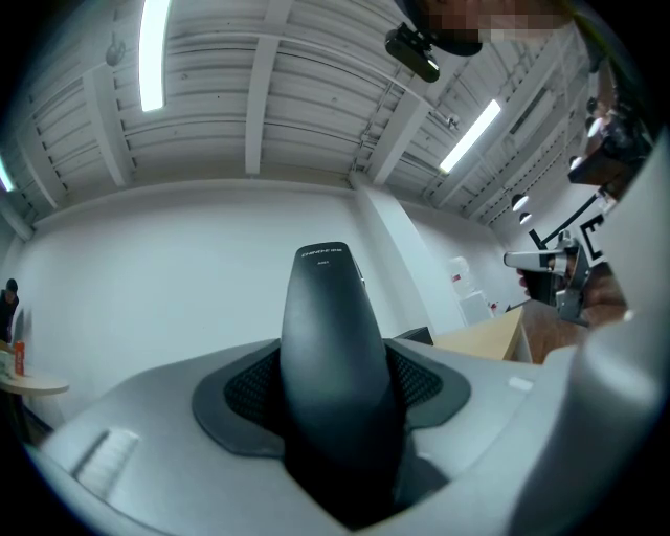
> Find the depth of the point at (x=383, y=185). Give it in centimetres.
about 209.7 centimetres
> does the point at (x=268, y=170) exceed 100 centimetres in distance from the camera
yep
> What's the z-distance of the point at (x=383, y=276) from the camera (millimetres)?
about 1588 millimetres
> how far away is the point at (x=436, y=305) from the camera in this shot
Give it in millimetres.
about 1274 millimetres
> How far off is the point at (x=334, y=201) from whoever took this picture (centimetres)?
about 188.9 centimetres
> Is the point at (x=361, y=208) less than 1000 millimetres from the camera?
nope
